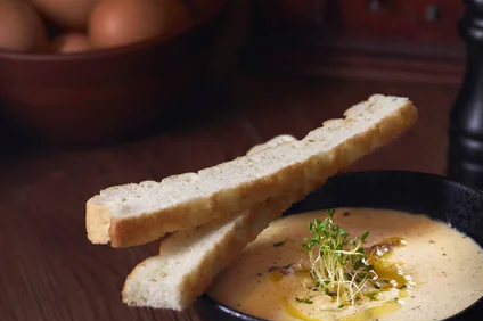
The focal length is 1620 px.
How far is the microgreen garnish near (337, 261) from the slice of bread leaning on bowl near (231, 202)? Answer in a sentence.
The segment joining the microgreen garnish near (337, 261) and the slice of bread leaning on bowl near (231, 202) has a length of 5.8 cm.
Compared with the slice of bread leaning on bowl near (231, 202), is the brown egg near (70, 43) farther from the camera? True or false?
True.
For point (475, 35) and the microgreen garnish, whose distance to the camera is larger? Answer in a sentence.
In terms of distance to the camera, between point (475, 35) and the microgreen garnish the larger belongs to point (475, 35).
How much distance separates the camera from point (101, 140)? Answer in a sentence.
Relative to the camera, point (101, 140) sits at a depth of 101.5 cm.
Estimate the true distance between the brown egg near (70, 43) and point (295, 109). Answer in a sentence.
Between the brown egg near (70, 43) and point (295, 109), the distance is 15.5 cm.
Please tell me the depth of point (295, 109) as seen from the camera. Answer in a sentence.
The camera is separated from point (295, 109) by 105.2 cm.
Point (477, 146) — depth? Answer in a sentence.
From the look of it, point (477, 146) is 94.2 cm from the camera.
